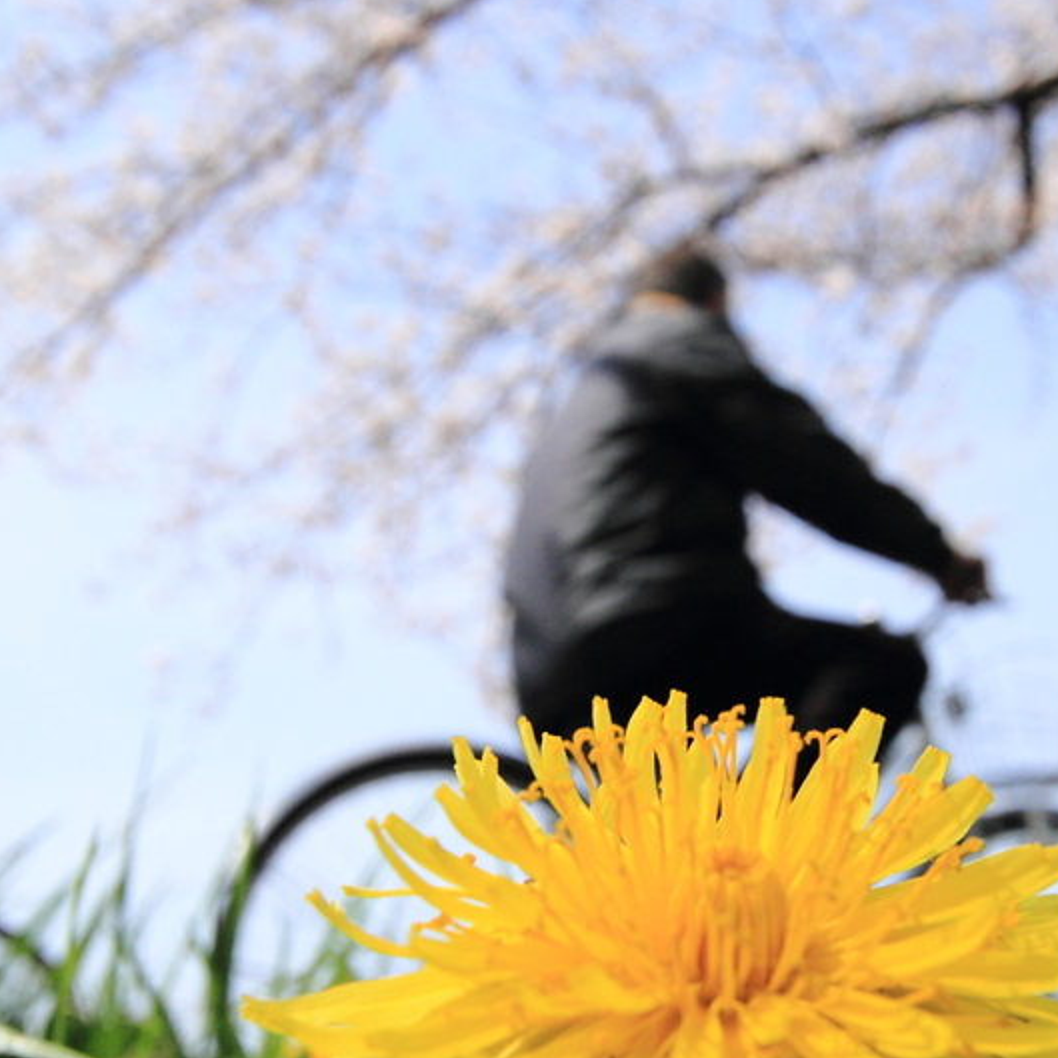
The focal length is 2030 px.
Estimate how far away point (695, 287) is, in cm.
396.6
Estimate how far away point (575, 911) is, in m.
1.388
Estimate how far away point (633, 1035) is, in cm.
136.9
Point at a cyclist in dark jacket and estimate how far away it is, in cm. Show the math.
Position in the image: (685, 531)
Edge pixels: (595, 343), (813, 723)
Size in pixels = √((813 - 595)² + (723 - 343)²) = 438 px
Actual size ≈ 80.3 cm
Depth = focal length · actual size / size in pixels = 2030 · 80.3 / 438 = 372.2 cm
